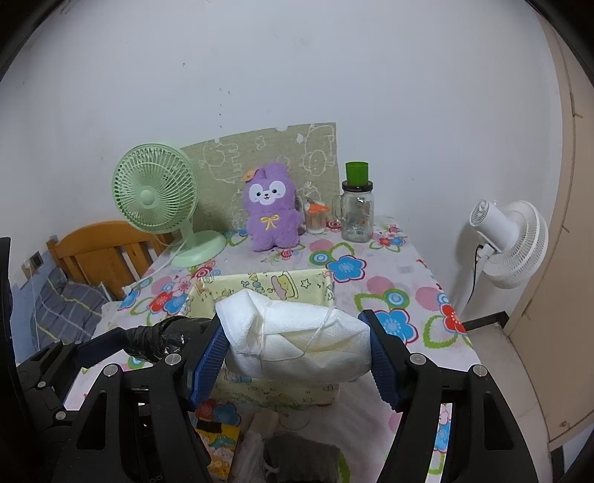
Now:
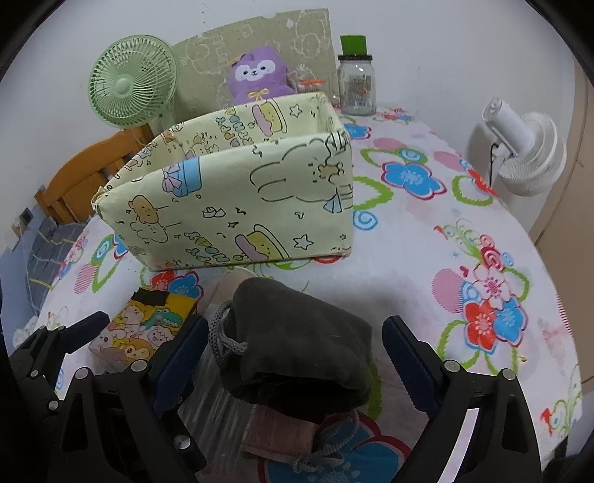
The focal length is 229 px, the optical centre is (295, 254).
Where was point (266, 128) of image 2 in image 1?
[282, 294]
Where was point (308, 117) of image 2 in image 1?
[315, 288]
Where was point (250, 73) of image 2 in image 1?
[263, 195]
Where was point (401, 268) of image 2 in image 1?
[370, 409]
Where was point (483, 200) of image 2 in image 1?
[448, 339]
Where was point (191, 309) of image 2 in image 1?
[238, 434]
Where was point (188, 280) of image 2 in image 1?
[228, 409]
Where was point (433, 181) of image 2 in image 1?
[409, 328]
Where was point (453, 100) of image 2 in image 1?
[445, 204]
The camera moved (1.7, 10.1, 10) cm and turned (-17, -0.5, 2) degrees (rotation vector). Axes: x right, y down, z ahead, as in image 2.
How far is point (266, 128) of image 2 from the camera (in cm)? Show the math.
Match in image 1: (282, 294)
Lens distortion: too large to triangulate
Depth ≈ 22.9 cm
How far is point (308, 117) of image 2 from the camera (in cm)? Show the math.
Match in image 1: (315, 288)
Lens distortion: too large to triangulate
Depth ≈ 21.9 cm
